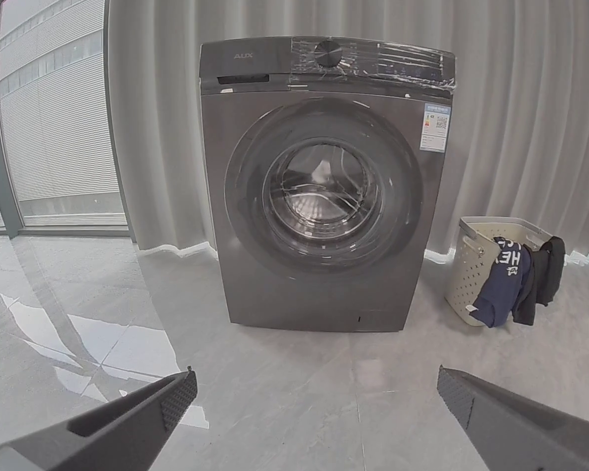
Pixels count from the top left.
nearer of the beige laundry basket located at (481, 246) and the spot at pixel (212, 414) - the spot at pixel (212, 414)
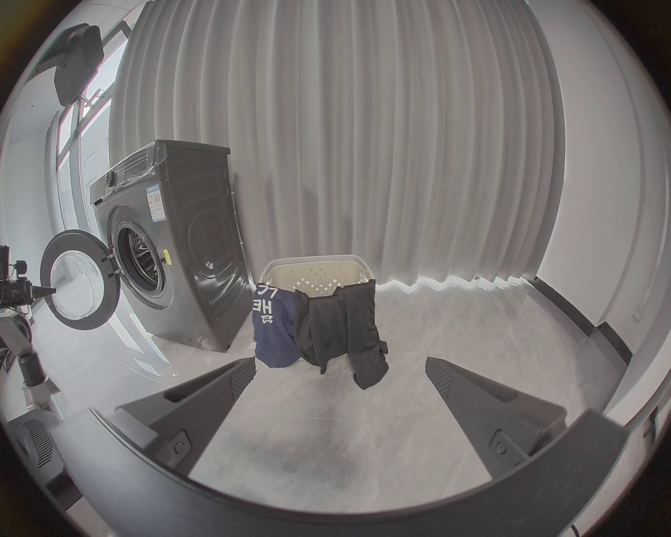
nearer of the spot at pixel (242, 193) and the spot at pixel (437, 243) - the spot at pixel (242, 193)
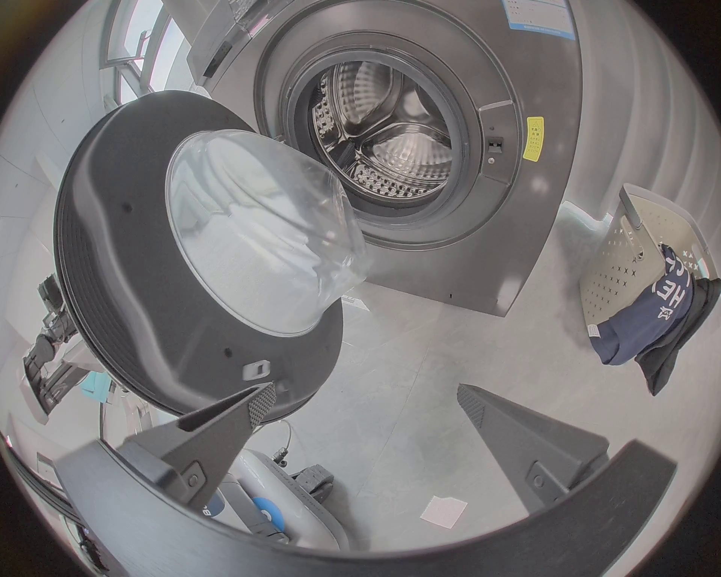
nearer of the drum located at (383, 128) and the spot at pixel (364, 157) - the drum located at (383, 128)
